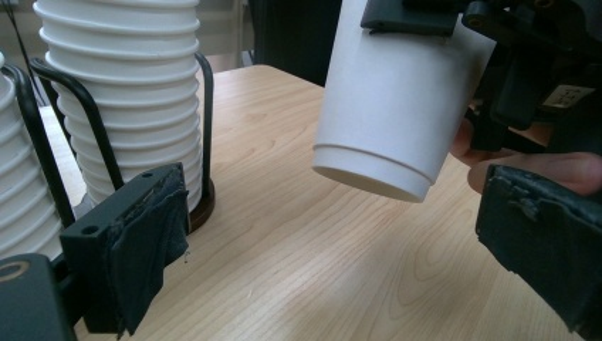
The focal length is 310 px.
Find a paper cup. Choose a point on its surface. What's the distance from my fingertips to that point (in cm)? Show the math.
Where the fingertips would meet: at (326, 190), depth ≈ 11.4 cm
Paper cup: at (403, 77), depth ≈ 12.8 cm
Ahead = object depth − fingertip depth = 12.8 − 11.4 = 1.4 cm
Right of the fingertips ≈ 3.3 cm
Down from the fingertips ≈ -4.6 cm
Straight-line distance = √(ahead² + right² + down²) = √(1.4² + 3.3² + (-4.6)²) = 5.8 cm
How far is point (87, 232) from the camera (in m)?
0.061
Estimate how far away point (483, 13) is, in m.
0.106
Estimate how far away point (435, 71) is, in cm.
12.7
